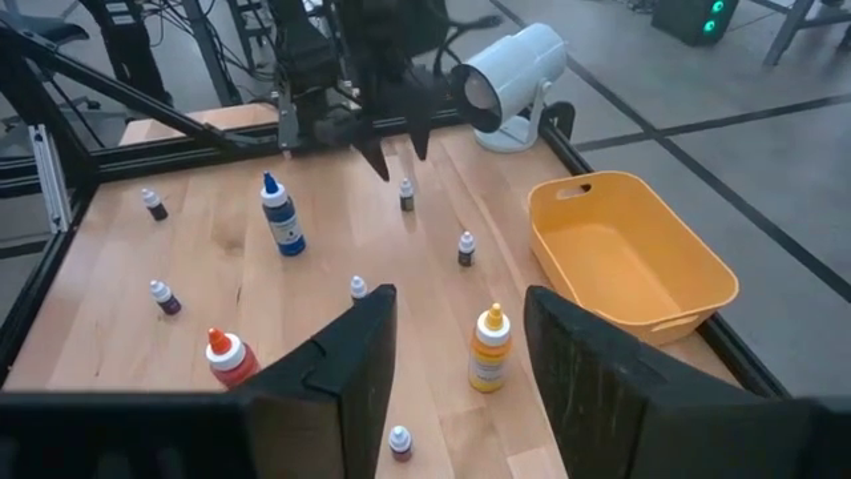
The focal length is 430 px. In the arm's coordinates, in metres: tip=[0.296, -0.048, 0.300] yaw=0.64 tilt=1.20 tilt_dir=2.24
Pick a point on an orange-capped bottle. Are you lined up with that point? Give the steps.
Orange-capped bottle: at (491, 349)
Going straight down, the gripper lands: below the image
Error right in the image ≈ 0.032 m
Error up in the image ≈ 0.136 m
Image right, in the arm's axes = (cos(yaw), sin(yaw)) = (cos(0.64), sin(0.64)) = (0.802, 0.597)
Image up, in the arm's axes = (-sin(yaw), cos(yaw)) = (-0.597, 0.802)
Move = error right · image right + error up · image up = 0.032 · (0.802, 0.597) + 0.136 · (-0.597, 0.802) = (-0.056, 0.128) m
Goal = tip + move = (0.296, -0.048) + (-0.056, 0.128) = (0.240, 0.080) m
Distance to move = √((-0.056)² + 0.128²) = 0.140 m
Lined up (within 0.02 m)? 0.140 ≥ 0.02, so no
